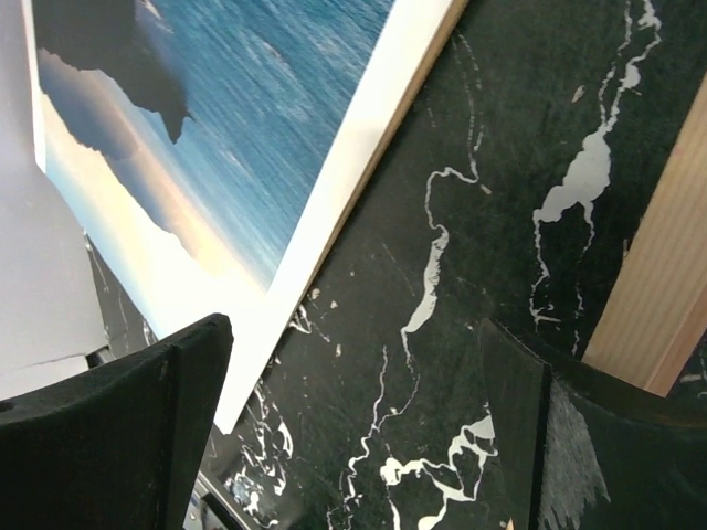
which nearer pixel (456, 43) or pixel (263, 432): pixel (456, 43)
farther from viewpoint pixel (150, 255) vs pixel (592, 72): pixel (150, 255)
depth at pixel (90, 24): 0.28m
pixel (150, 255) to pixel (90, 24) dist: 0.14m
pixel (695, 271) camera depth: 0.10m
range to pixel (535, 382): 0.10m
